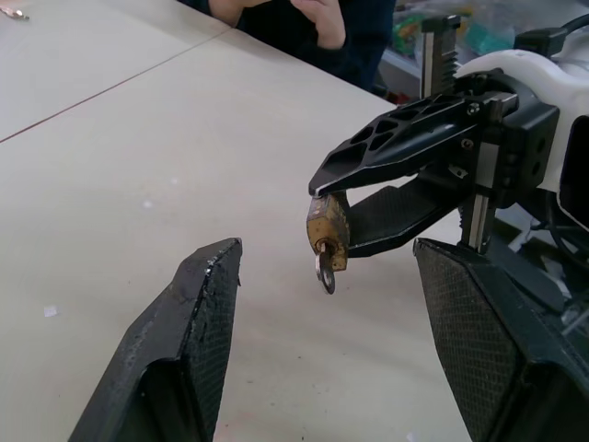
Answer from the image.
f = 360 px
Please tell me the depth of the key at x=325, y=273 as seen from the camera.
12.0 cm
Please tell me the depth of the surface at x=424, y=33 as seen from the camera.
13.7 cm
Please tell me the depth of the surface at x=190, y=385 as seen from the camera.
6.1 cm
